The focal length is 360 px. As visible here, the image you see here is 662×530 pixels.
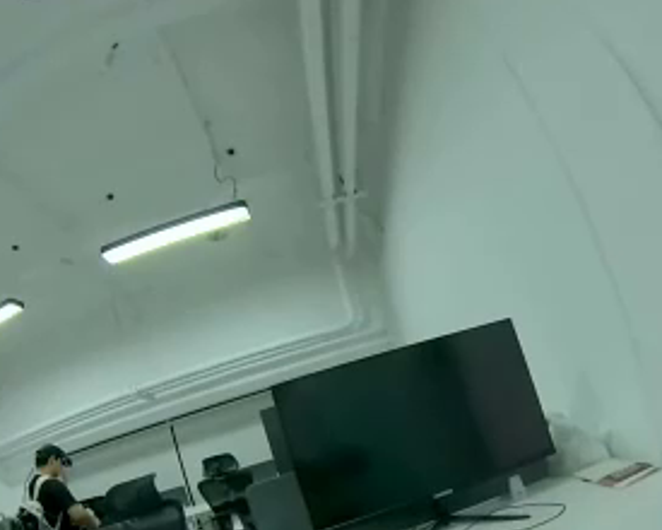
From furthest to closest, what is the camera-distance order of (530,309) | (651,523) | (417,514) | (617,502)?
(530,309), (417,514), (617,502), (651,523)

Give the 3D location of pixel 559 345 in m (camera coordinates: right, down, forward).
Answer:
(0.705, 0.213, 0.974)

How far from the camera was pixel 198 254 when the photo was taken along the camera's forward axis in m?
3.552

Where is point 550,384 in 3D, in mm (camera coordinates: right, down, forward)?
(742, 368, 1046)

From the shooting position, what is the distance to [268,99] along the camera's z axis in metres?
2.674

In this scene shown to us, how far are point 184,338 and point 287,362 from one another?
1014 mm

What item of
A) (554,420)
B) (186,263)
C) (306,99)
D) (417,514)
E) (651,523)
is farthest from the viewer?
(186,263)

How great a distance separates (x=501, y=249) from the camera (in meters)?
1.296

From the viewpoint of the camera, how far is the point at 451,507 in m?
0.715

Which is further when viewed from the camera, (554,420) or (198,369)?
(198,369)

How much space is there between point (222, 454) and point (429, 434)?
3190 mm

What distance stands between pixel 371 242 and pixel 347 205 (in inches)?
24.90

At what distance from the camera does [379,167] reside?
2.970 m

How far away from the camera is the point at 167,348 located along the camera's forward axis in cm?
335.7

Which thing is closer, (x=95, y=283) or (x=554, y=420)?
(x=554, y=420)

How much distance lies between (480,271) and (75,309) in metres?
3.742

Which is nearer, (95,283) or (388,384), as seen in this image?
(388,384)

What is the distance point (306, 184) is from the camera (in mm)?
3335

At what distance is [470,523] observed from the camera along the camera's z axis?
0.629m

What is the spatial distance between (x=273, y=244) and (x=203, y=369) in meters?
1.311

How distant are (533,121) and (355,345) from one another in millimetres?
2581

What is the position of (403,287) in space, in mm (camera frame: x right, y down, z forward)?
(570, 169, 2922)

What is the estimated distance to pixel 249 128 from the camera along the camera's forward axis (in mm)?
2828
